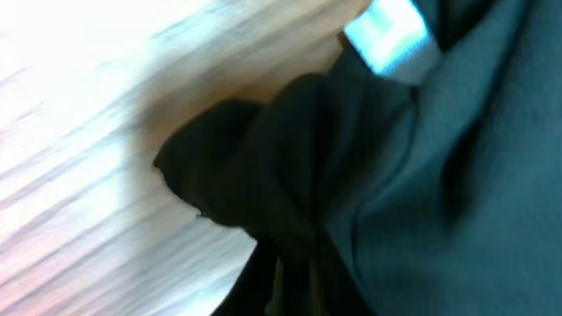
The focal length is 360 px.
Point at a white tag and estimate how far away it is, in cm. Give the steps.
Position in the image: (388, 35)
Edge pixels: (370, 6), (424, 77)
Size in pixels = √((424 - 370)² + (77 - 6)²) = 89 px
Real size ≈ 3.4 cm
Distance = focal length · real size / size in pixels = 360 · 3.4 / 89 = 13.8 cm
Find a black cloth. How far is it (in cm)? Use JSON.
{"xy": [461, 180], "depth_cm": 13.8}
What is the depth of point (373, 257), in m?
0.136
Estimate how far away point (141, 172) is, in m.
0.123
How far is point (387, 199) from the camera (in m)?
0.136
